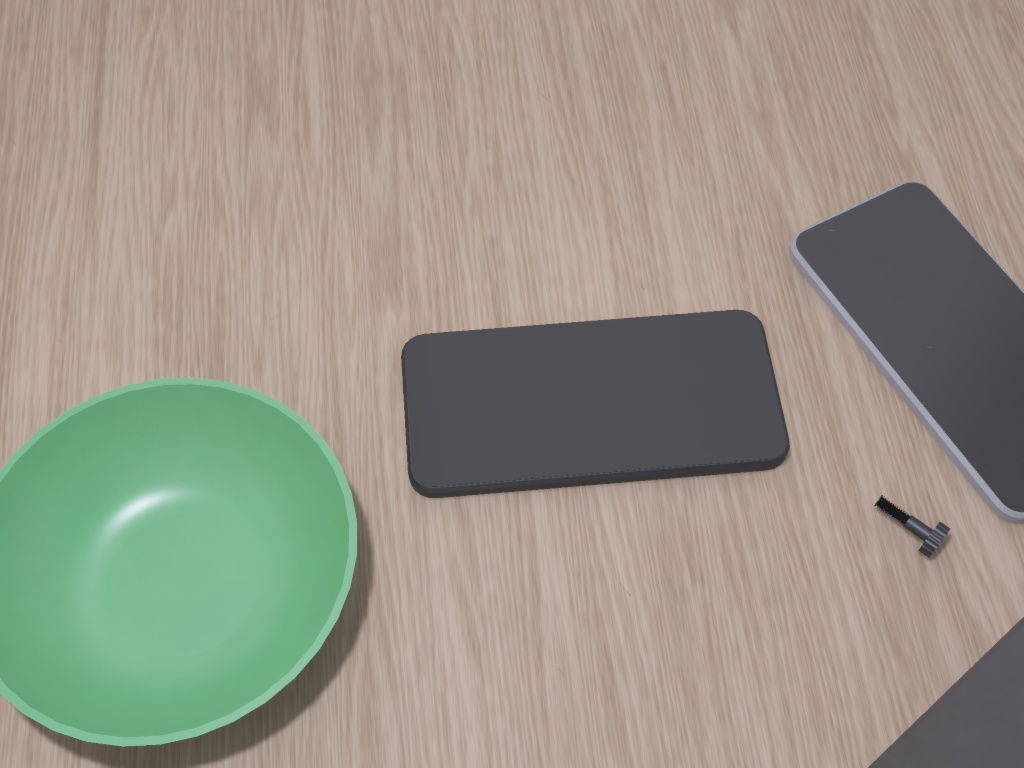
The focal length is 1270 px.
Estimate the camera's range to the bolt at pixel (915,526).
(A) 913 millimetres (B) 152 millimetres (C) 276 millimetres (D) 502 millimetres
D
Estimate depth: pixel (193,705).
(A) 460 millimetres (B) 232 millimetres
A
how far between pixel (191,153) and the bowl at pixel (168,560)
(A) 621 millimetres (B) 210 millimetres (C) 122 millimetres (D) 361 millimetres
B
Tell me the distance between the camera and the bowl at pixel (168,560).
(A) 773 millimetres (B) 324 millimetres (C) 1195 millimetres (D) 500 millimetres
D
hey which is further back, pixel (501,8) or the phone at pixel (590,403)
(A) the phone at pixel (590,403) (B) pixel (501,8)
B
